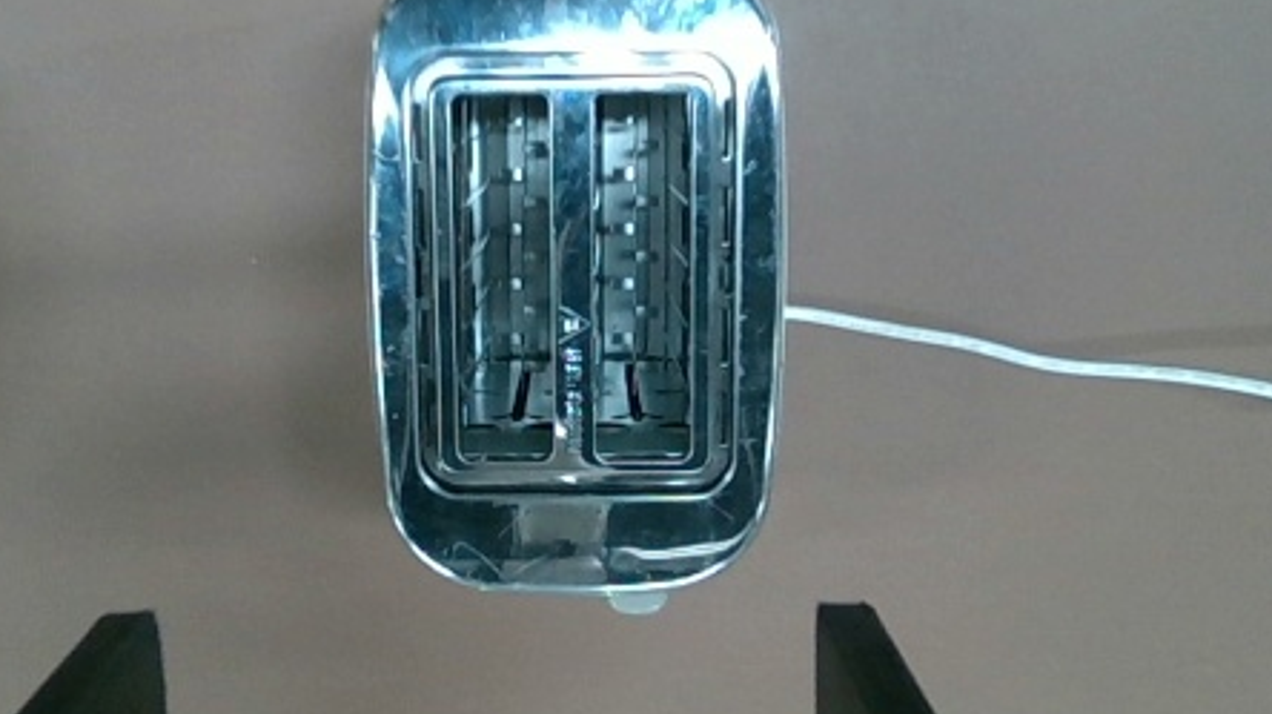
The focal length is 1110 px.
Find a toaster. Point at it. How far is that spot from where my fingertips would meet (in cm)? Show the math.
Where the fingertips would meet: at (489, 626), depth ≈ 16.4 cm
Toaster: at (577, 302), depth ≈ 41.2 cm
Ahead = object depth - fingertip depth = 41.2 - 16.4 = 24.8 cm
Right of the fingertips ≈ 1.6 cm
Down from the fingertips ≈ -3.0 cm
Distance = √(ahead² + right² + down²) = √(24.8² + 1.6² + (-3.0)²) = 25.0 cm
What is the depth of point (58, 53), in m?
0.58
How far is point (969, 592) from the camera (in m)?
0.61
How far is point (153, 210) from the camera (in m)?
0.59
